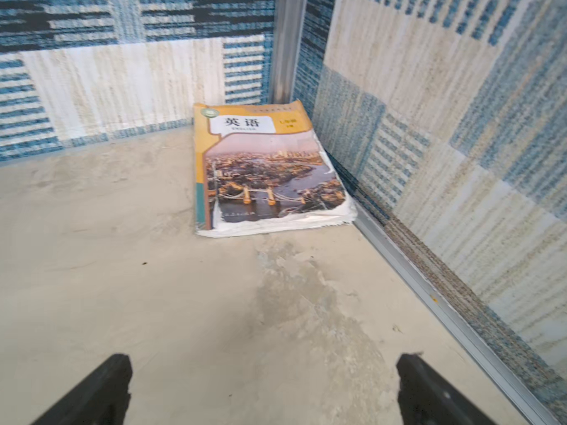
After a 13cm push forward along its pointing axis, is the end effector still shy of the textbook at (268, 170)? Answer: Yes
